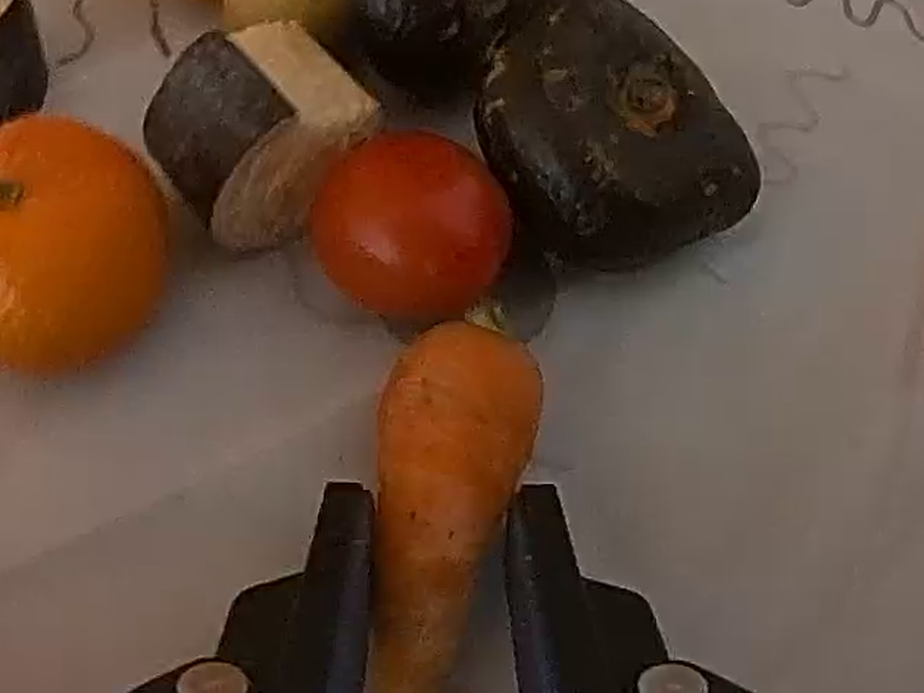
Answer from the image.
> With pixel rows counted downward from the top edge, which has the larger row number, the orange carrot or the red tomato @ (412, 227)?
the orange carrot
> A curtain is raised over the photo from its bottom edge. Which of the orange carrot or the red tomato @ (412, 227) gets covered first?
the orange carrot
